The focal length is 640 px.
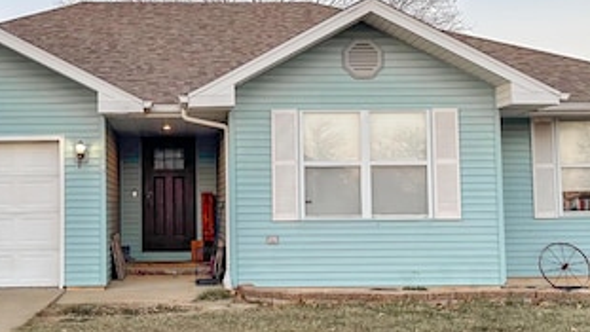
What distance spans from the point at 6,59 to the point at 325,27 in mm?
4468

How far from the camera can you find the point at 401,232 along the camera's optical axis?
894cm

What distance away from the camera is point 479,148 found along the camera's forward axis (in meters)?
9.14

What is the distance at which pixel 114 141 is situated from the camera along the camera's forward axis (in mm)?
10682

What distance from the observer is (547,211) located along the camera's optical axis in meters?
10.1

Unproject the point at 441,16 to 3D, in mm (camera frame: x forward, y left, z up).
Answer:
(22952, -4896, 5165)

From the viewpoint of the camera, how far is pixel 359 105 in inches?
351

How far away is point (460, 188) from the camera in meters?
9.05

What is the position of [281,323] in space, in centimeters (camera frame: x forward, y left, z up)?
(663, 16, -162)

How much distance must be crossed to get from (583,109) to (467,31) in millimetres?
13800

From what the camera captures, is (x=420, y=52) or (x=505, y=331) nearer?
(x=505, y=331)

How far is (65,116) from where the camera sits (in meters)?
8.68

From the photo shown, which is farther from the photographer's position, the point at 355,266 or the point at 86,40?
the point at 86,40

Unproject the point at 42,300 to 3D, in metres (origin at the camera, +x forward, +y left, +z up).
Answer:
(7.68, 3.18, -1.70)

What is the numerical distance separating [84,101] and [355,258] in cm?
436

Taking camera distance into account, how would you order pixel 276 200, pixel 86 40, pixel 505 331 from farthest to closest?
pixel 86 40 → pixel 276 200 → pixel 505 331

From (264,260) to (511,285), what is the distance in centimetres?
359

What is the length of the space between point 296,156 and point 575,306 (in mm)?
3744

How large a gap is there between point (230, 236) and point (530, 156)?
4676 millimetres

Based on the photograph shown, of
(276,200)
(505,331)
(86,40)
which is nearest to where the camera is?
(505,331)

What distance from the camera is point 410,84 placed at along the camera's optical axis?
29.7ft

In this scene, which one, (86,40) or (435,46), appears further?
(86,40)

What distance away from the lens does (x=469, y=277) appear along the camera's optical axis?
907cm
